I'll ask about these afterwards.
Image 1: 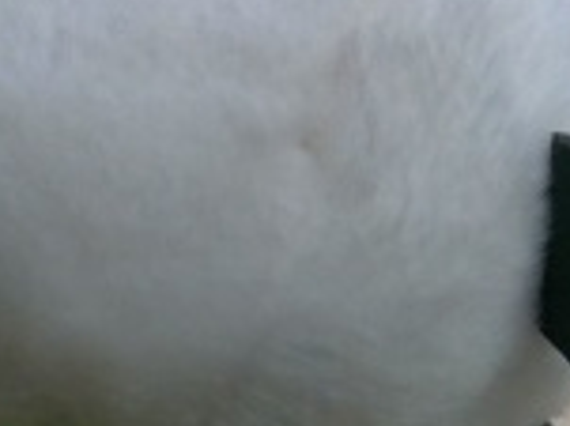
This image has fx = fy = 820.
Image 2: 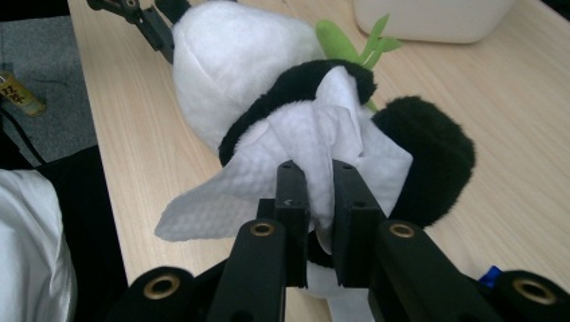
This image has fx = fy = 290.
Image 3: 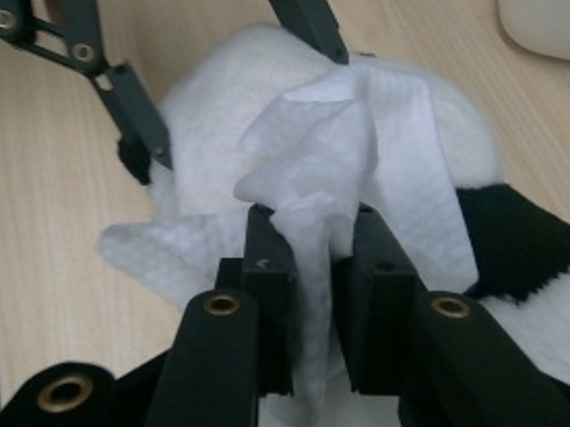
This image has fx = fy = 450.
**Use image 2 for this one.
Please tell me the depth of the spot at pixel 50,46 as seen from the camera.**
I'd estimate 125.0cm.

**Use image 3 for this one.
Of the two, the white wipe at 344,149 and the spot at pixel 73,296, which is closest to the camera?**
The white wipe at 344,149, by the look of it.

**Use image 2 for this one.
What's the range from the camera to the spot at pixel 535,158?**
It's roughly 29.2cm from the lens.

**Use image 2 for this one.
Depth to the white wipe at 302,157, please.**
Somewhere near 10.2cm.

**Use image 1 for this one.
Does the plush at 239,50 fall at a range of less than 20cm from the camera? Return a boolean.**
True

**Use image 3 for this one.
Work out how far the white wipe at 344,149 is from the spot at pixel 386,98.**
Around 2.6cm.

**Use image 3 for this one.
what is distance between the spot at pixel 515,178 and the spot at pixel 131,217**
roughly 21.1cm

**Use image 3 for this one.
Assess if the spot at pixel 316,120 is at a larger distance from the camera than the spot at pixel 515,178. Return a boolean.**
False

